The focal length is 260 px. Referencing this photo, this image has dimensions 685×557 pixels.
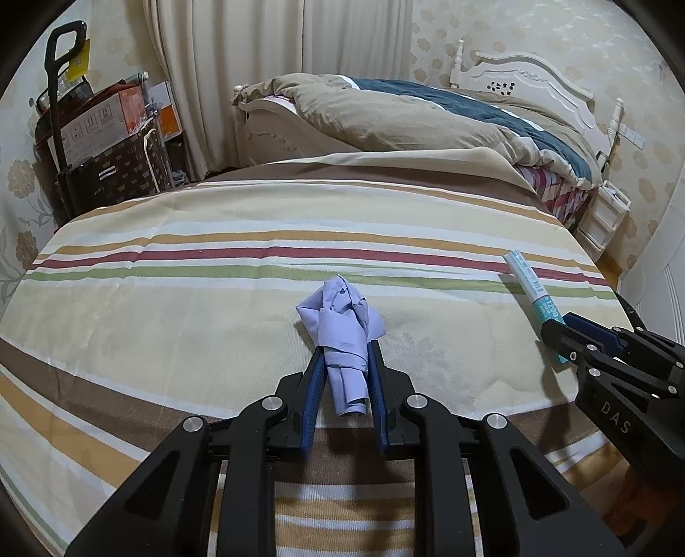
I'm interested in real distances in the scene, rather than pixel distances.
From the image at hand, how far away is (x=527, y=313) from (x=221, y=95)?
73.82 inches

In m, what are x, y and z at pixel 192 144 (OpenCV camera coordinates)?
(-0.974, -0.920, 1.295)

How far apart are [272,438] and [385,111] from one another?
51.7cm

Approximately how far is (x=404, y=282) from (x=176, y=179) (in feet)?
5.561

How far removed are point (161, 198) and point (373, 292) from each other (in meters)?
0.259

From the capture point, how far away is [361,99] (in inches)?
18.06

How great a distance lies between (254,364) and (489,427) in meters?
0.114

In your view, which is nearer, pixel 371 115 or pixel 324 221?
pixel 324 221

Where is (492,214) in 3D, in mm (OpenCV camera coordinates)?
(161, -80, 246)

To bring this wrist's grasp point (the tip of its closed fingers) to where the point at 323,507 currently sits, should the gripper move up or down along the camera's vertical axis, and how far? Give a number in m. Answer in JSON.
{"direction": "down", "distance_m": 0.061}

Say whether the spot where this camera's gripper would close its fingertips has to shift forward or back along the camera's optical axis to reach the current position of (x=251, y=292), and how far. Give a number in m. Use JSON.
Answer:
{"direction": "forward", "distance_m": 0.032}

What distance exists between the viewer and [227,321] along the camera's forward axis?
0.147 meters

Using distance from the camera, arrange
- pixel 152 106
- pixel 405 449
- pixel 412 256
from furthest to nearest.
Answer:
pixel 152 106
pixel 412 256
pixel 405 449

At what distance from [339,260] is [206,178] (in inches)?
71.45

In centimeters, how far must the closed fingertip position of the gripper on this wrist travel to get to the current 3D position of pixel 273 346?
3.9

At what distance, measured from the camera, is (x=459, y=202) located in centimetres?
25.5

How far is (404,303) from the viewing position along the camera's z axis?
163 millimetres

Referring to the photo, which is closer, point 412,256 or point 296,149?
point 412,256

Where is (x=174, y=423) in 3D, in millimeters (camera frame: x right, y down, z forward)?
(-87, 70, 102)

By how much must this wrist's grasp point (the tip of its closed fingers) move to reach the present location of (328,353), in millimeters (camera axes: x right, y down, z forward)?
(-6, -7, -21)

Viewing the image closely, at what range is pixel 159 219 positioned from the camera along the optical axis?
0.717ft

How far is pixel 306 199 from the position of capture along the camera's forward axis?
23.8 centimetres

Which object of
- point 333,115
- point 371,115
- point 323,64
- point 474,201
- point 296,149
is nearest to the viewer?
point 474,201

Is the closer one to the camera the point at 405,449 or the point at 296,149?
the point at 405,449

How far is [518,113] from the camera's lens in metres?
1.198

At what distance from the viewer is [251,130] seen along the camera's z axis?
44.56 inches

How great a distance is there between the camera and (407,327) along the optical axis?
15.1 cm
